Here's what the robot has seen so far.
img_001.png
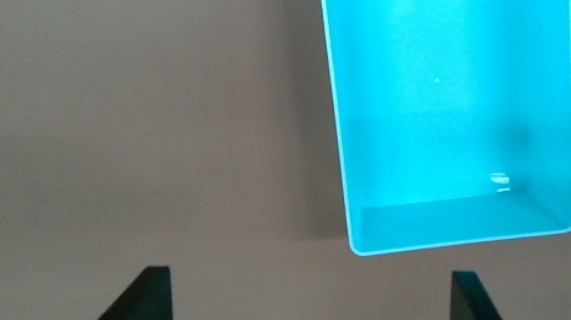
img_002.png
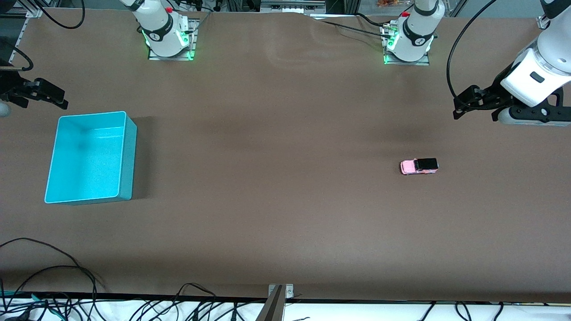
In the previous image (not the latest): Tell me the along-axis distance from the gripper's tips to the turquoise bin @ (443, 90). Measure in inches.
around 16.2 inches
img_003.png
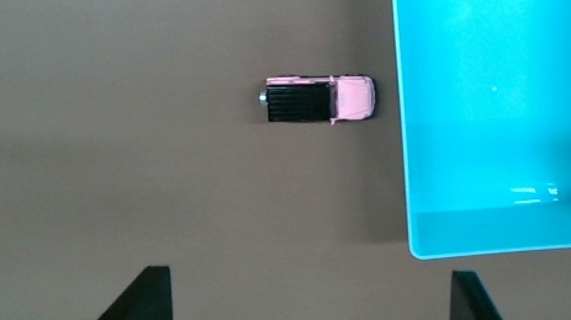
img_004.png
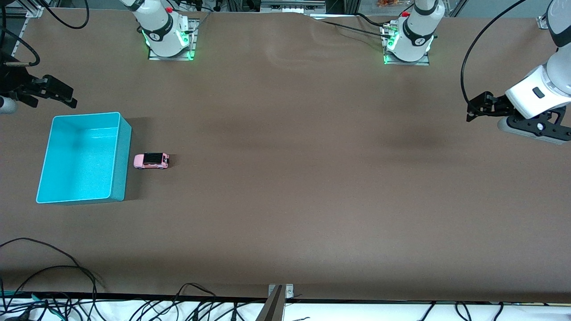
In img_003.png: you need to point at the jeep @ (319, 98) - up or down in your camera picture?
up
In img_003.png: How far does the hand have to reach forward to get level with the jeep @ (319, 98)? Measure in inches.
around 15.1 inches
